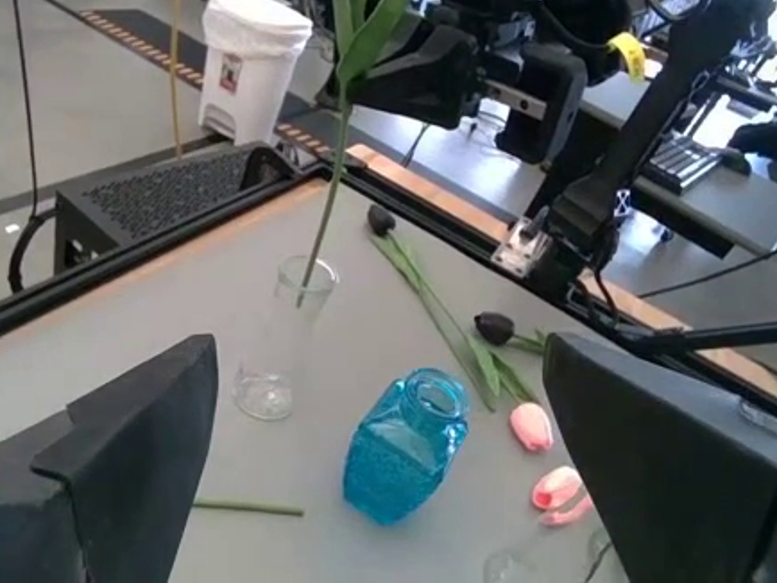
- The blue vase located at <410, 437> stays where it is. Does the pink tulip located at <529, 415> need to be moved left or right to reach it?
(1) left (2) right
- 1
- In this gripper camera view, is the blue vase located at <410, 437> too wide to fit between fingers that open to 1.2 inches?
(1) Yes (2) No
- 1
